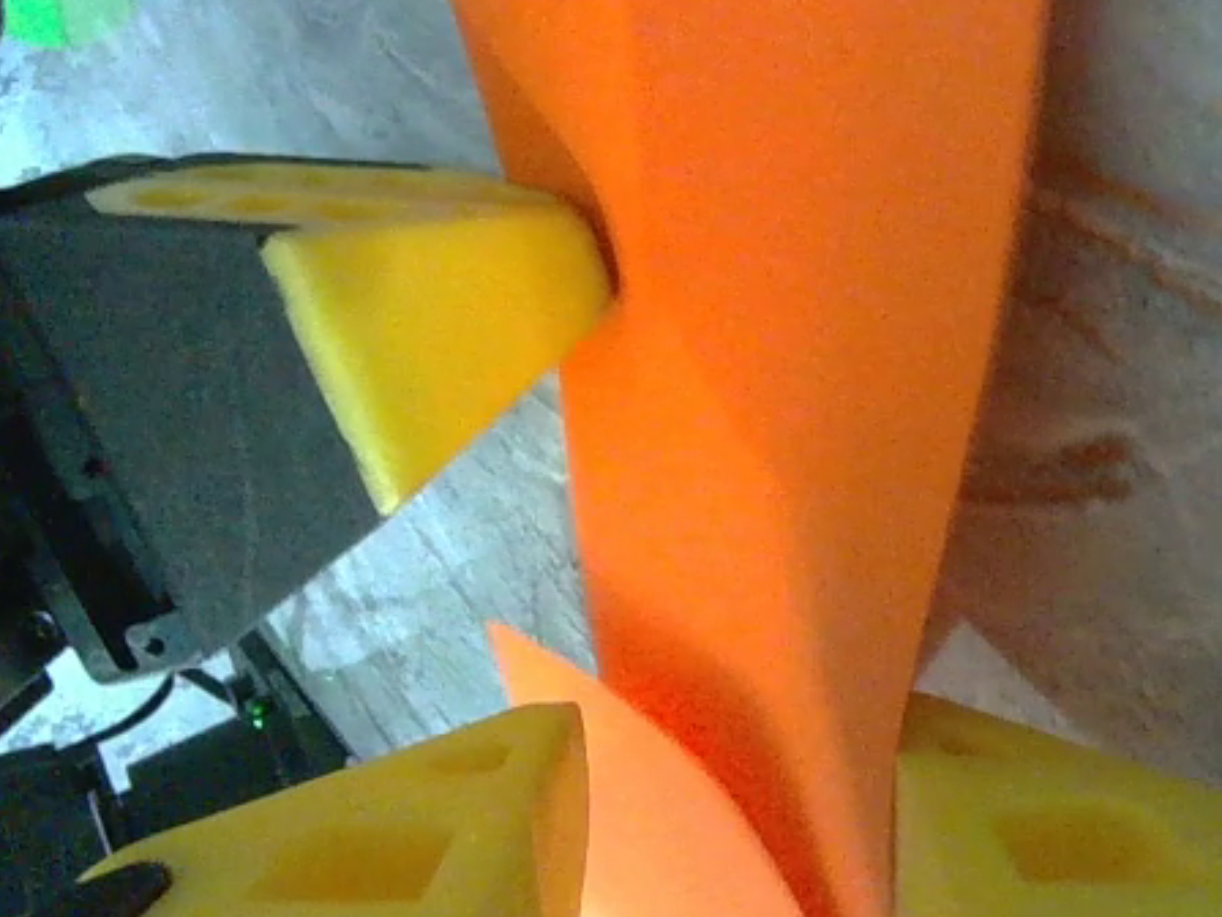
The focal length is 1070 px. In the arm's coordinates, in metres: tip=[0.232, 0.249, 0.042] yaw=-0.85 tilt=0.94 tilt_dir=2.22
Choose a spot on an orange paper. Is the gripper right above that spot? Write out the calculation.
Orange paper: at (756, 25)
Spot straight below the gripper: (922, 635)
Offset right in the image: about -0.024 m
Offset up in the image: about 0.058 m
Image right, in the arm's axes = (cos(yaw), sin(yaw)) = (cos(-0.85), sin(-0.85)) = (0.660, -0.751)
Image up, in the arm's axes = (-sin(yaw), cos(yaw)) = (0.751, 0.660)
Move = offset right * image right + offset up * image up = -0.024 * (0.660, -0.751) + 0.058 * (0.751, 0.660) = (0.028, 0.056) m
Target = tip + move = (0.232, 0.249) + (0.028, 0.056) = (0.260, 0.305) m
Length of the move = sqrt(0.028^2 + 0.056^2) = 0.063 m
Lined up (within 0.02 m)? 0.063 >= 0.02, so no
